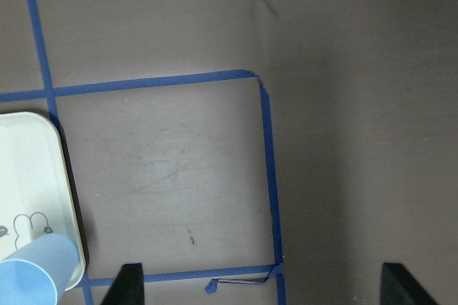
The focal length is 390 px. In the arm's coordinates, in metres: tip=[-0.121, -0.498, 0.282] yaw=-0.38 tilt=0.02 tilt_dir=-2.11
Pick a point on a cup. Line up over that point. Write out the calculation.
Cup: pixel (23, 286)
Spot straight below the gripper: (249, 147)
Gap right in the picture ≈ -0.259 m
Gap up in the picture ≈ -0.150 m
Picture right, in the arm's axes = (cos(yaw), sin(yaw)) = (cos(-0.38), sin(-0.38)) = (0.929, -0.371)
Picture up, in the arm's axes = (-sin(yaw), cos(yaw)) = (0.371, 0.929)
Move = gap right * picture right + gap up * picture up = -0.259 * (0.929, -0.371) + (-0.150) * (0.371, 0.929) = (-0.296, -0.043) m
New position = tip + move = (-0.121, -0.498) + (-0.296, -0.043) = (-0.417, -0.541) m
Distance to move = sqrt((-0.296)^2 + (-0.043)^2) = 0.299 m
Lined up already (within 0.02 m)? 0.299 >= 0.02, so no
